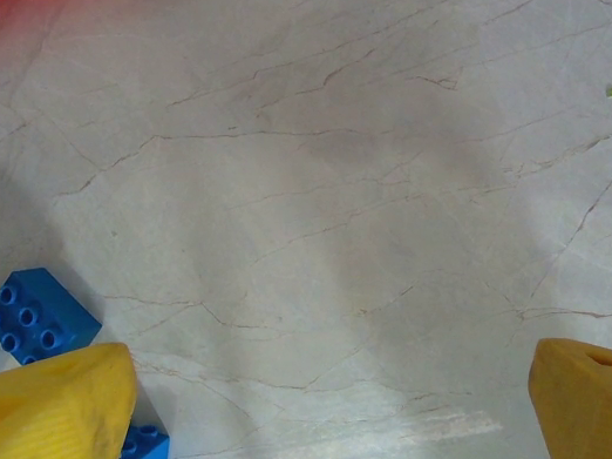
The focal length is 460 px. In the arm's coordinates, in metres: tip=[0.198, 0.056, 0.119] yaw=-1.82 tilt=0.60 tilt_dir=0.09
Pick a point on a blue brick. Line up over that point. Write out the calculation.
Blue brick: at (36, 319)
Going straight down, the gripper lands at: (388, 298)
Gap right in the picture: about -0.164 m
Gap up in the picture: about -0.010 m
Picture right, in the arm's axes = (cos(yaw), sin(yaw)) = (cos(-1.82), sin(-1.82)) = (-0.247, -0.969)
Picture up, in the arm's axes = (-sin(yaw), cos(yaw)) = (0.969, -0.247)
Move = gap right * picture right + gap up * picture up = -0.164 * (-0.247, -0.969) + (-0.010) * (0.969, -0.247) = (0.031, 0.161) m
Target = tip + move = (0.198, 0.056) + (0.031, 0.161) = (0.229, 0.217) m
Length of the move = sqrt(0.031^2 + 0.161^2) = 0.164 m
Already lined up (within 0.02 m)? 0.164 >= 0.02, so no
